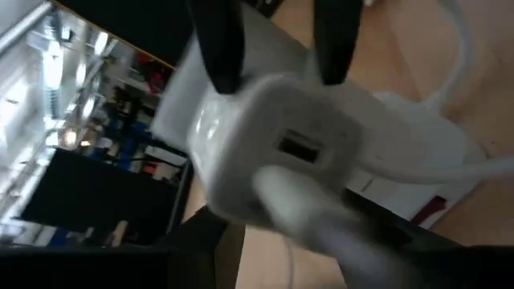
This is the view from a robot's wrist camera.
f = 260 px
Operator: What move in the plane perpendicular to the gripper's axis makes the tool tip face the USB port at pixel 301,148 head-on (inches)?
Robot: 0.1 inches right, 1.2 inches up
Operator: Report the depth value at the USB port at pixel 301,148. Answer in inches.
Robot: around 2.9 inches
